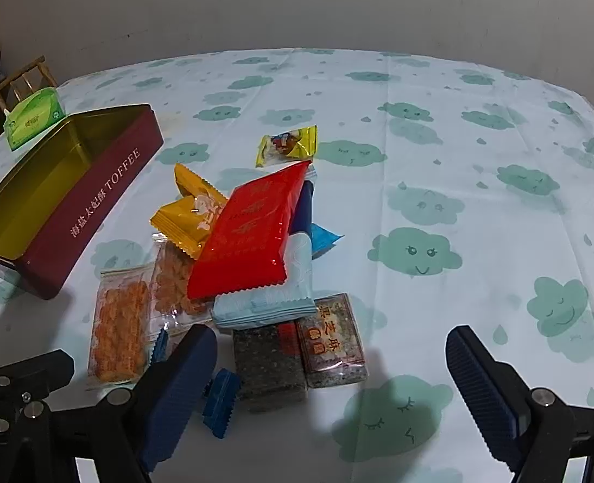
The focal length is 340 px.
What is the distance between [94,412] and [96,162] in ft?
0.88

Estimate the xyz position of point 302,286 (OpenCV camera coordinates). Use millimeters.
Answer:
(3, 21, 156)

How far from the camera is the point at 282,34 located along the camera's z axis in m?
1.11

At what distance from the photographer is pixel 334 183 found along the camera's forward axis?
0.29 m

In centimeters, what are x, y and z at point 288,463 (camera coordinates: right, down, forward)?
(-0.7, 11.6, 14.7)

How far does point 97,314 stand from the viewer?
202 millimetres

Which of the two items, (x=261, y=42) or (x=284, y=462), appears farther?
(x=261, y=42)

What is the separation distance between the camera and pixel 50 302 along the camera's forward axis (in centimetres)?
22.8

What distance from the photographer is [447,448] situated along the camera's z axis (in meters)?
0.14

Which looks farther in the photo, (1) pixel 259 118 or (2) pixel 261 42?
(2) pixel 261 42

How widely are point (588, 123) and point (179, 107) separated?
634 mm

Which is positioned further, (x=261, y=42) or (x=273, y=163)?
(x=261, y=42)

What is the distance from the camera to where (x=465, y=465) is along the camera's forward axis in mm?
132

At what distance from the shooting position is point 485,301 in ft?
0.65

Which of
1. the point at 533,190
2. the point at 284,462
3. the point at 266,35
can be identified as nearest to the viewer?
the point at 284,462

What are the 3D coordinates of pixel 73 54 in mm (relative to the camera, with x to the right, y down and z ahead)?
(-1246, -990, 1295)

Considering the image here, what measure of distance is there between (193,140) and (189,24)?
3.788 ft

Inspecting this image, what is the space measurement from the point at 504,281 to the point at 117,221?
1.088 ft

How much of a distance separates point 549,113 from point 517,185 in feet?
0.78

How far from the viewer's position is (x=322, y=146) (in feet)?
1.07

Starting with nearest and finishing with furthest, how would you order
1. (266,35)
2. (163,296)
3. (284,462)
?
(284,462), (163,296), (266,35)

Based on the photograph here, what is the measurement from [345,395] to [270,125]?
29.9 cm

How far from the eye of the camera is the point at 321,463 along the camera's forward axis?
146 millimetres
